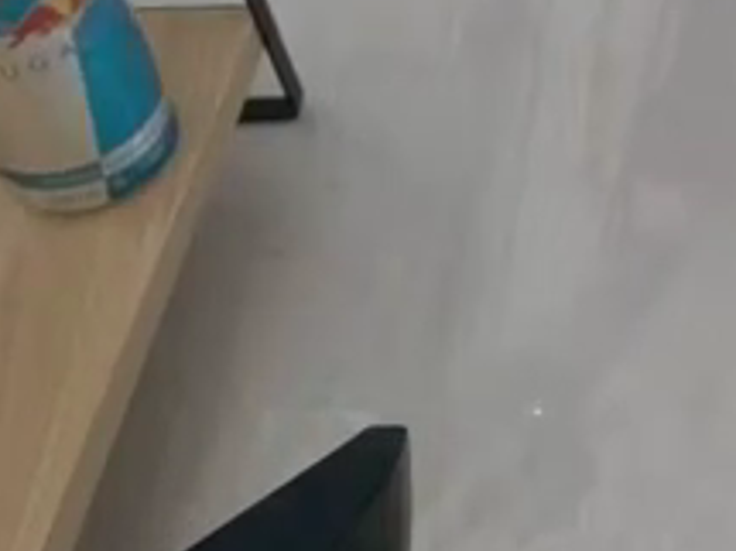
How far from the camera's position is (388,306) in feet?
1.138

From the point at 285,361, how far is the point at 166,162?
6.9 cm

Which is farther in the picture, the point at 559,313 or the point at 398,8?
the point at 398,8

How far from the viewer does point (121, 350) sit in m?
0.296

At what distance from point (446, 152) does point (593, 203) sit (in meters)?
0.058

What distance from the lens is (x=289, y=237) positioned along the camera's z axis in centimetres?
37.6

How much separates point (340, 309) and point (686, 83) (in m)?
0.145

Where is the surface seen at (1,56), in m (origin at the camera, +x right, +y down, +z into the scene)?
(-0.089, -0.054, 0.289)

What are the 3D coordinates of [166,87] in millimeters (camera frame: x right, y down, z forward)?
(-62, -59, 362)

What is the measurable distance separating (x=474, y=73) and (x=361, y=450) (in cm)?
32.2

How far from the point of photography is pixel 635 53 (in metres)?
0.394

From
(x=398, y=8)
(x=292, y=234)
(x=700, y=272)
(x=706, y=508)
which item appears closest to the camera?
(x=706, y=508)

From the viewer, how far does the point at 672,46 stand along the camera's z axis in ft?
1.287

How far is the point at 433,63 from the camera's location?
417 mm

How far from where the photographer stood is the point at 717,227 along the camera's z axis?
0.335 m

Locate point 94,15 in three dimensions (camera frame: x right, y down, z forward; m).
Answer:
(-0.069, -0.067, 0.298)

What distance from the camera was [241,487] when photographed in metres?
0.316

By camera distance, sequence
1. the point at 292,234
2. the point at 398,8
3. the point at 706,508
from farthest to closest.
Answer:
the point at 398,8 > the point at 292,234 > the point at 706,508

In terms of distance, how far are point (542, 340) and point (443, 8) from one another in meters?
0.167

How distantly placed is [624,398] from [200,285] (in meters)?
0.145

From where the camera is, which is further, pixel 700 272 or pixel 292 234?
pixel 292 234

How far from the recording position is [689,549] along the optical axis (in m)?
0.272

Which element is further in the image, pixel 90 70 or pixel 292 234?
pixel 292 234
